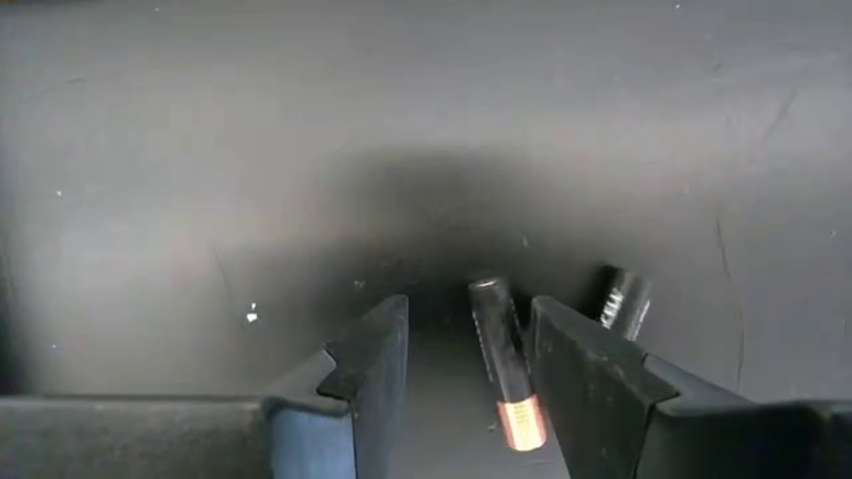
Say whether the copper-tipped battery is less than 0.028 m from the pincer tips.
(a) Yes
(b) No
Answer: a
